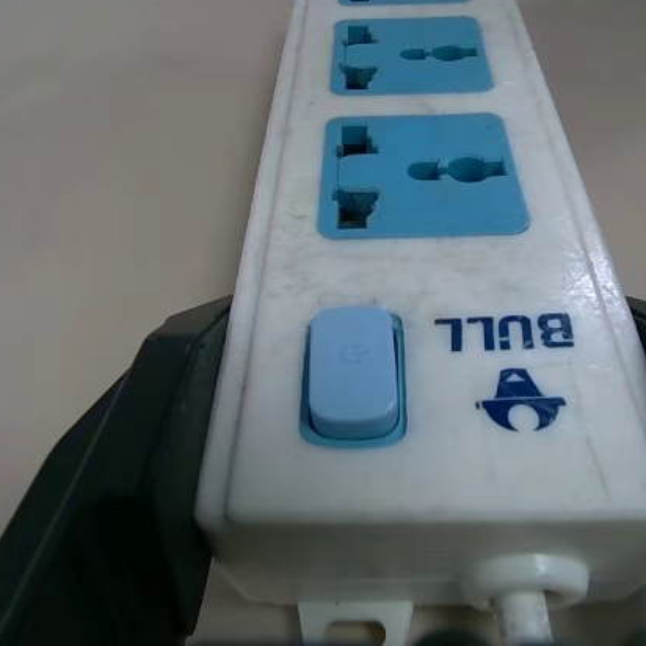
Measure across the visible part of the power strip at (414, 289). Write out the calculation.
True size ≈ 5.7 cm
Edges: (225, 356), (596, 225)
Size in pixels = √((596 − 225)² + (356 − 225)²) = 393 px
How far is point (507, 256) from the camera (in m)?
0.088
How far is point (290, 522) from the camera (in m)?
0.066
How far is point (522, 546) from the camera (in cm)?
6.8
